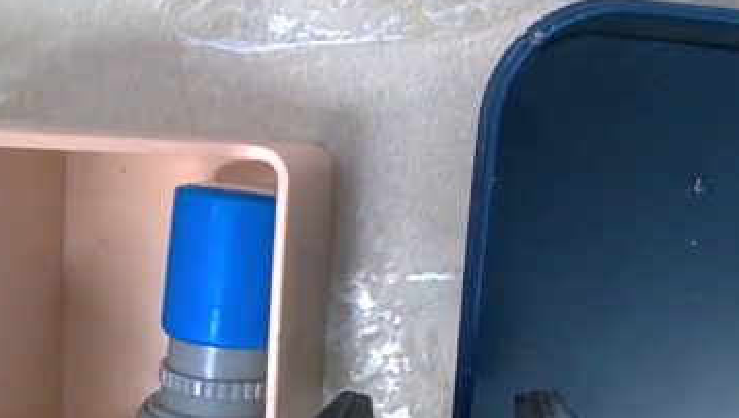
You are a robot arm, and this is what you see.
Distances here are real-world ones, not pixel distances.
Distance (the point at (538, 190), the point at (254, 303)) - 6.5 cm.
depth of the point at (639, 71) - 18.7 cm.
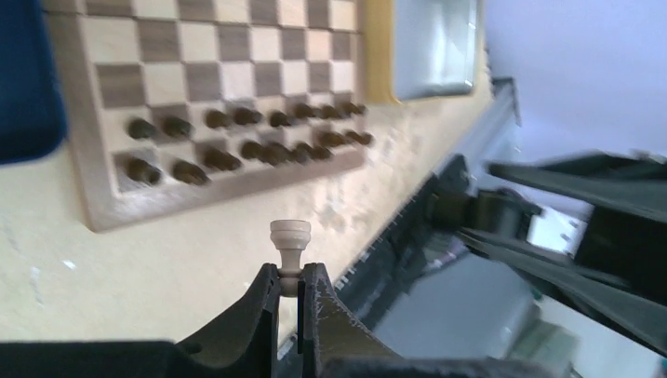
Distance (the point at (382, 315), the point at (226, 209)) - 31.0 cm.
depth of the point at (166, 219) - 33.4 cm.
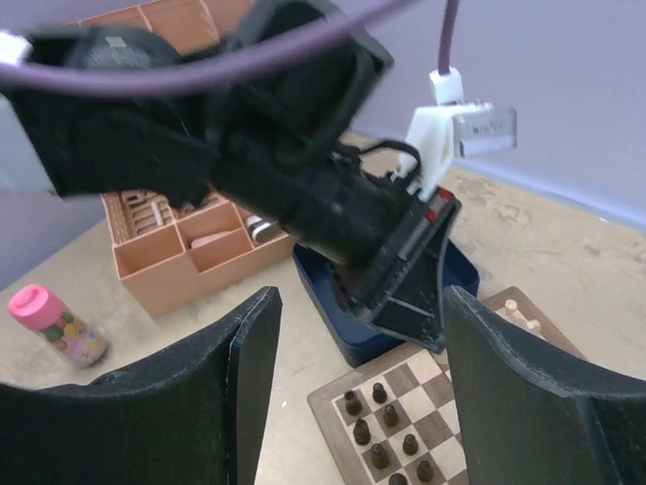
Distance (the point at (100, 465), the point at (410, 70)) - 73.8 cm.
depth of the point at (316, 243) - 26.8 cm.
